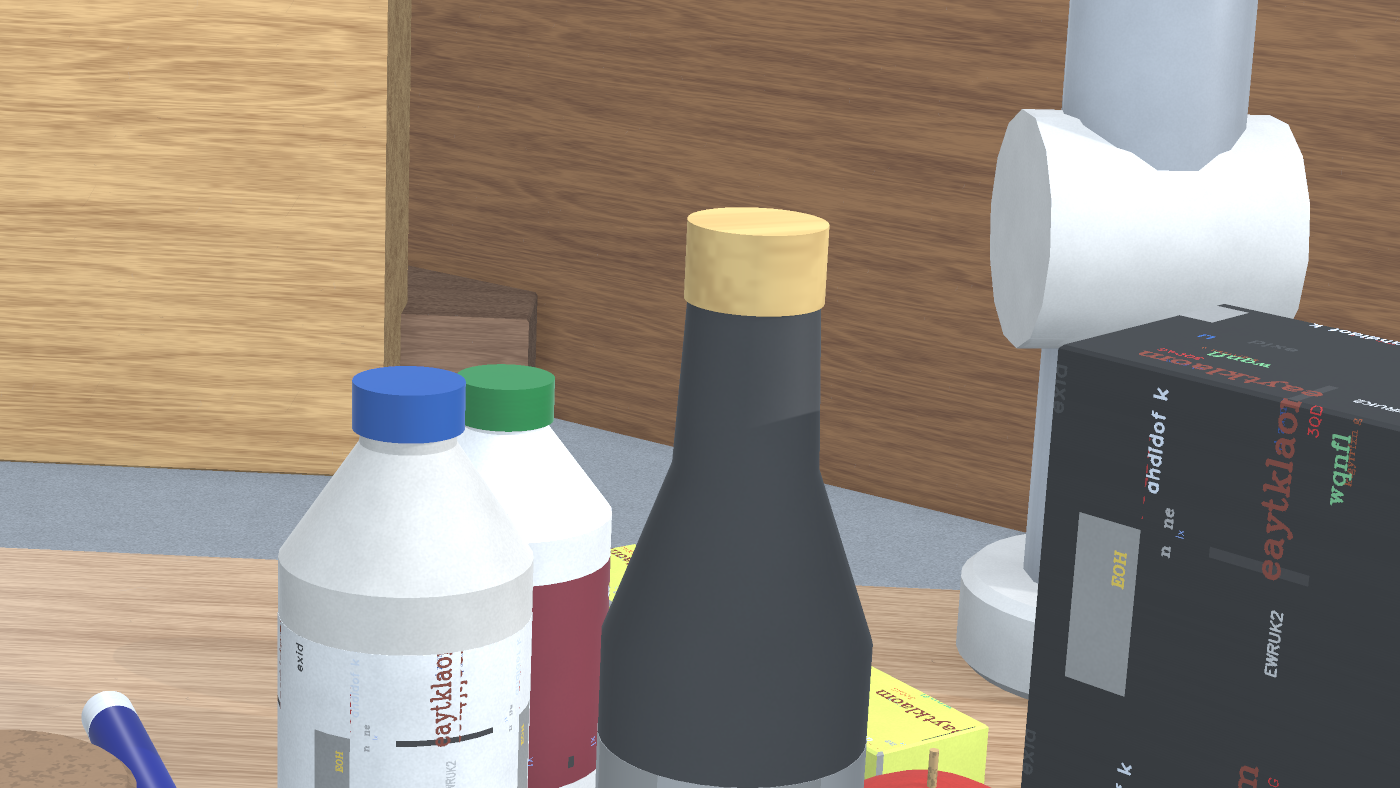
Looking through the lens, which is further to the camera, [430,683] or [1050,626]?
[430,683]

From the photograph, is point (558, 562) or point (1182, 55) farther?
point (1182, 55)

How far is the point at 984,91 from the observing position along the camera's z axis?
352.6 cm

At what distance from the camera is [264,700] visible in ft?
2.81

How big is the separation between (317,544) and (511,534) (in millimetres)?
52

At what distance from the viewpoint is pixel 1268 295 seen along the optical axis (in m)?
0.85

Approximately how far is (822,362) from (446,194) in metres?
0.77

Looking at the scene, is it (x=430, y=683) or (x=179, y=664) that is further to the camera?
(x=179, y=664)

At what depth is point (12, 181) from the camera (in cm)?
362.1

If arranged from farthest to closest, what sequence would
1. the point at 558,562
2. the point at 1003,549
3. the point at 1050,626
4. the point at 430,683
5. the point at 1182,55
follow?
the point at 1003,549 > the point at 1182,55 > the point at 558,562 > the point at 430,683 > the point at 1050,626

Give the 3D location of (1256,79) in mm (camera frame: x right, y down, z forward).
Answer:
(738, -417, 3291)

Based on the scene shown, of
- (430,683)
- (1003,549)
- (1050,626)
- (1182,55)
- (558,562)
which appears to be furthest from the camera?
(1003,549)

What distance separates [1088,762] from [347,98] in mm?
3170

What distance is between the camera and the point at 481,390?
741 mm

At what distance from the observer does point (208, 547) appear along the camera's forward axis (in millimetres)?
3404

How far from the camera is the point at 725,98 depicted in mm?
3783

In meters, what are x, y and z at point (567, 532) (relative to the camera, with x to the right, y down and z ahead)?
(-0.040, 0.041, 0.741)

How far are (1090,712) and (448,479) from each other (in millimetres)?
209

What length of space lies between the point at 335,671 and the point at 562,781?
13.4 cm

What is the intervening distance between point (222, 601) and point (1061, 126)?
1.191 ft

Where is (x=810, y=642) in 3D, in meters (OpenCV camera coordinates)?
(0.023, 0.052, 0.524)

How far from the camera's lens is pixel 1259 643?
47.8cm

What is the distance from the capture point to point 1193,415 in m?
0.48
